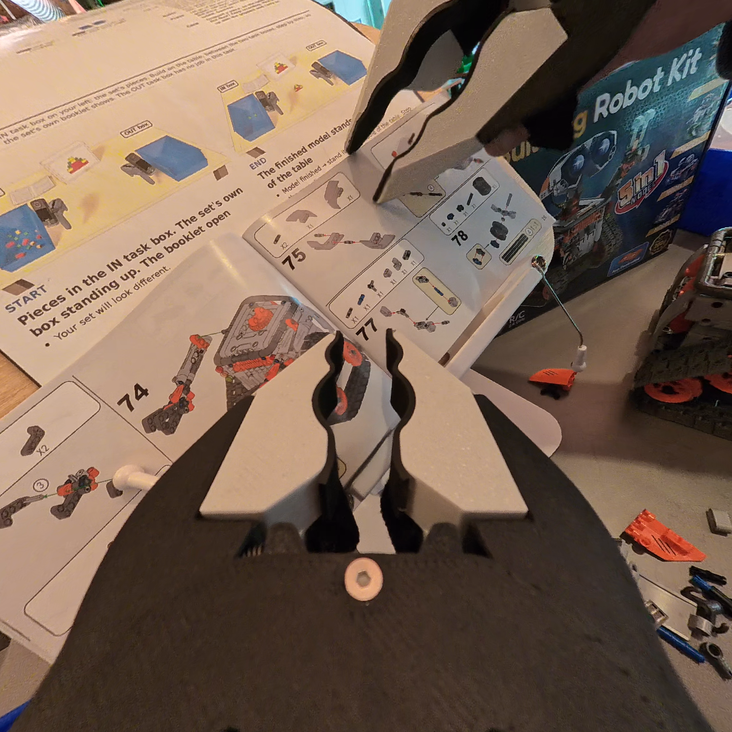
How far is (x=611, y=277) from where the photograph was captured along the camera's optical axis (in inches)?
15.80

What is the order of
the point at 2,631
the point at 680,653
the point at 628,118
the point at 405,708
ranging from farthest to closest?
the point at 628,118, the point at 680,653, the point at 2,631, the point at 405,708

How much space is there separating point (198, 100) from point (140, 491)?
0.692ft

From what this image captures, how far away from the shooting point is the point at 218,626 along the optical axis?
0.04m

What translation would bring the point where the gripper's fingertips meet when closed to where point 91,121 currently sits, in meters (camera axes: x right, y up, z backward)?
(-0.143, 0.111, -0.008)

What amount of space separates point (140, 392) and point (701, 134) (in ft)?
1.75

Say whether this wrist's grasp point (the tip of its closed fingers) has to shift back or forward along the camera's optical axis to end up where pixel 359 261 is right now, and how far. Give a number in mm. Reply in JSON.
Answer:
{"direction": "forward", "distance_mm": 25}

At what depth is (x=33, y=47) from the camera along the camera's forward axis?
0.583 ft

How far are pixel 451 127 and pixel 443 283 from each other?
0.08 m

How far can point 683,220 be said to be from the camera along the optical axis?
412 millimetres

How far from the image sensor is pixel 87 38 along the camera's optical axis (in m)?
0.19

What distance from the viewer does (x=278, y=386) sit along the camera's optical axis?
9.8cm

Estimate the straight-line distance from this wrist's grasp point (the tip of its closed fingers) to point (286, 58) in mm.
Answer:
198

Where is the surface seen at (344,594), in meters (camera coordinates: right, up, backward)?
(-0.003, -0.036, -0.048)

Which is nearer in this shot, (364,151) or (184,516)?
(184,516)

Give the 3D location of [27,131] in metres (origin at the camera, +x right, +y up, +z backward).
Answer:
(-0.167, 0.115, -0.151)

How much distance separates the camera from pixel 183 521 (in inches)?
2.41

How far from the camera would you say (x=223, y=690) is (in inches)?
1.53

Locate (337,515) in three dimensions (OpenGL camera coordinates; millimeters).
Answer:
(-13, -66, -136)

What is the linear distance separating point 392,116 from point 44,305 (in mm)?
230

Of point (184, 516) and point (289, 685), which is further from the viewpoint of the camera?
point (184, 516)

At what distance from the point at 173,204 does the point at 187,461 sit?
5.81 inches

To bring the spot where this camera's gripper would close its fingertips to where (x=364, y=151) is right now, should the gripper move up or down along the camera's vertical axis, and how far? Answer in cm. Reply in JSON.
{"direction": "up", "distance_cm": 12.1}

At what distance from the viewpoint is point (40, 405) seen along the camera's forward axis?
0.13m

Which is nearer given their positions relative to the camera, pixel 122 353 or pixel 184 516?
pixel 184 516

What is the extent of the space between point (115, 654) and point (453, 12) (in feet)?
0.74

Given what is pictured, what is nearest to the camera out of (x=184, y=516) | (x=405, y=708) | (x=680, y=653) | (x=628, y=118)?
(x=405, y=708)
